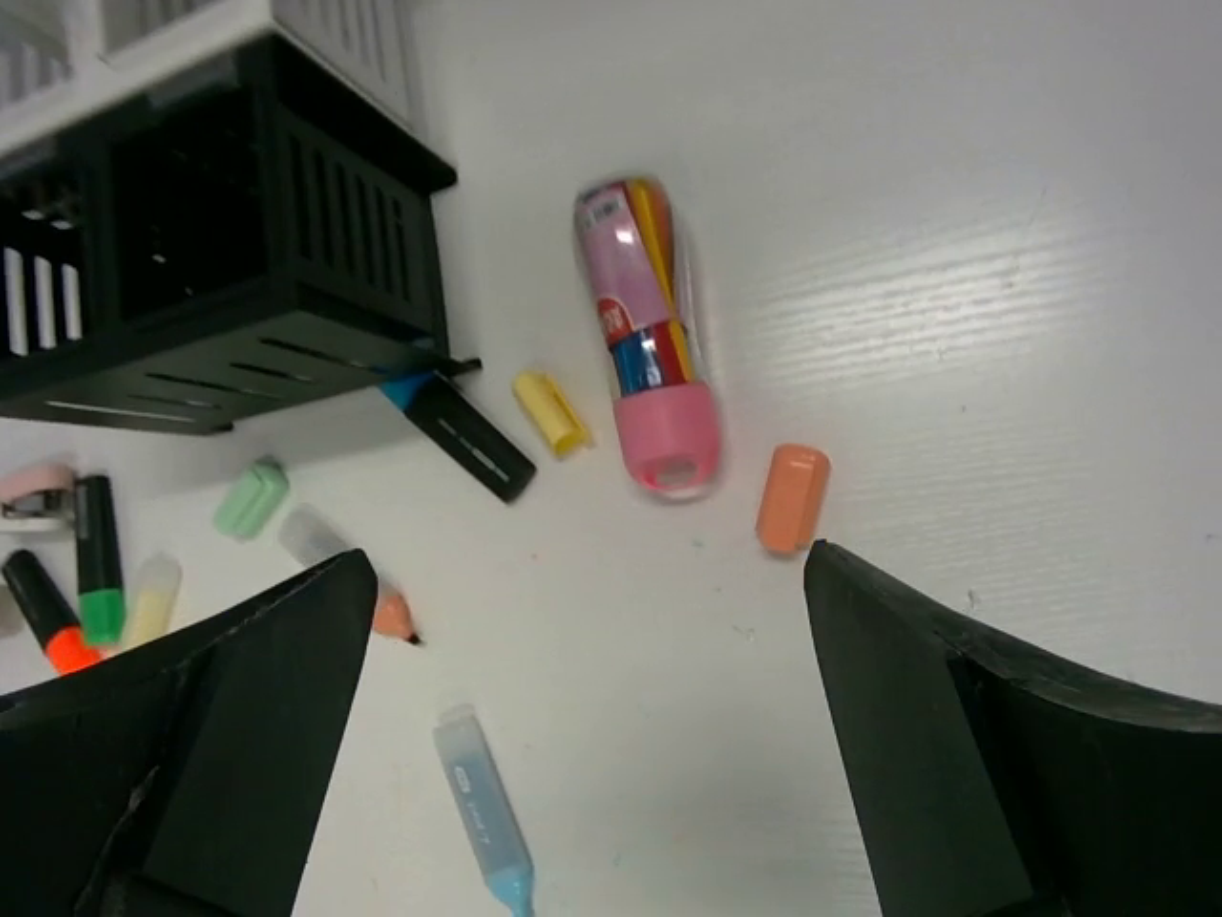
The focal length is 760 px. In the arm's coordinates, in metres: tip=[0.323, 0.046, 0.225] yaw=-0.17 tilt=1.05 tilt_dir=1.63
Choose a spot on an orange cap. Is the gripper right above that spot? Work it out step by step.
Orange cap: pixel (799, 472)
Going straight down, the gripper lands at: (769, 560)
Error right in the image ≈ 0.017 m
Error up in the image ≈ 0.036 m
Image right, in the arm's axes = (cos(yaw), sin(yaw)) = (cos(-0.17), sin(-0.17)) = (0.986, -0.169)
Image up, in the arm's axes = (-sin(yaw), cos(yaw)) = (0.169, 0.986)
Move = error right × image right + error up × image up = 0.017 × (0.986, -0.169) + 0.036 × (0.169, 0.986) = (0.023, 0.033) m
Goal = tip + move = (0.323, 0.046) + (0.023, 0.033) = (0.346, 0.079) m
Length of the move = √(0.023² + 0.033²) = 0.040 m
Lined up (within 0.02 m)? 0.040 ≥ 0.02, so no
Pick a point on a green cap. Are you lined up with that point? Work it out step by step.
Green cap: pixel (104, 612)
Going straight down, the gripper lands at: (769, 560)
Error right in the image ≈ -0.396 m
Error up in the image ≈ -0.027 m
Image right, in the arm's axes = (cos(yaw), sin(yaw)) = (cos(-0.17), sin(-0.17)) = (0.986, -0.169)
Image up, in the arm's axes = (-sin(yaw), cos(yaw)) = (0.169, 0.986)
Move = error right × image right + error up × image up = -0.396 × (0.986, -0.169) + (-0.027) × (0.169, 0.986) = (-0.395, 0.040) m
Goal = tip + move = (0.323, 0.046) + (-0.395, 0.040) = (-0.072, 0.086) m
Length of the move = √((-0.395)² + 0.040²) = 0.397 m
Lined up (within 0.02 m)? 0.397 ≥ 0.02, so no
